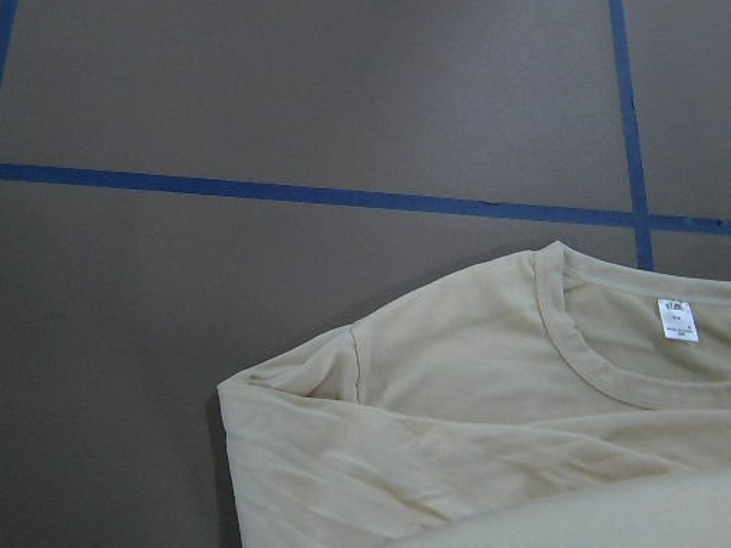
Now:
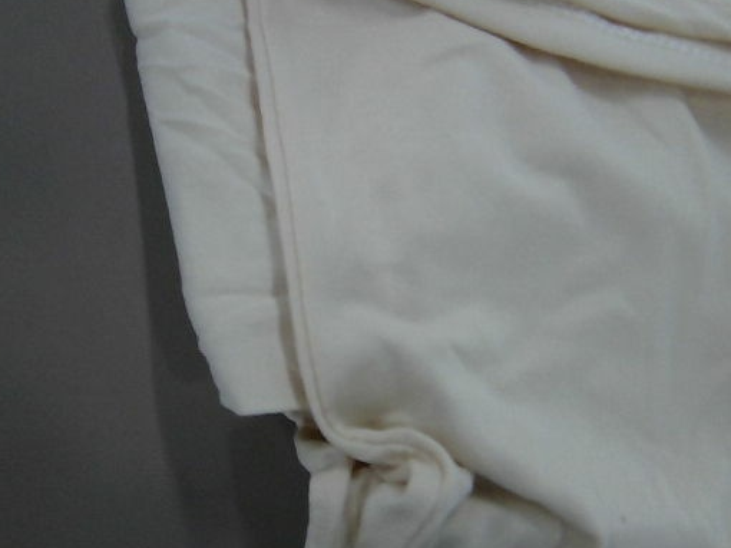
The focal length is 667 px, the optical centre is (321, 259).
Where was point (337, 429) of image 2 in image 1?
out of view
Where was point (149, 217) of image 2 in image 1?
[225, 498]
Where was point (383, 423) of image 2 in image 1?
out of view
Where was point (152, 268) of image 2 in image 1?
[223, 528]
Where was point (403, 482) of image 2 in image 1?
out of view
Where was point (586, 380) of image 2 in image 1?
out of view
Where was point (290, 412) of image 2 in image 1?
out of view
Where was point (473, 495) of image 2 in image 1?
out of view
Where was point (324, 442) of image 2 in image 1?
out of view
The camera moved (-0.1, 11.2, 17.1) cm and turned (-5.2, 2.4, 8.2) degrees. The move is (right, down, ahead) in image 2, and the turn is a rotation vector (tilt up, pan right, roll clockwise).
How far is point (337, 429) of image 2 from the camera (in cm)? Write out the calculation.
Match in image 1: out of view, so can't triangulate
Depth by eye ≈ 15.4 cm
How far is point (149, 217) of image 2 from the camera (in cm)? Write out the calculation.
Match in image 1: (225, 498)
Lens distortion: small
Without the rotation = (225, 498) rotated by (5.2, -2.4, -8.2) degrees = (230, 446)
Parallax in y = 446 − 217 = 229 px
Pixels from centre = 446 − 259 = 187 px
Depth = (focal length × move down − pixels from centre × move ahead) / parallax = (667 × 11.2 − 187 × 17.1) / 229 = (7470.4 − 3197.7) / 229 = 4272.7 / 229 = 18.7 cm
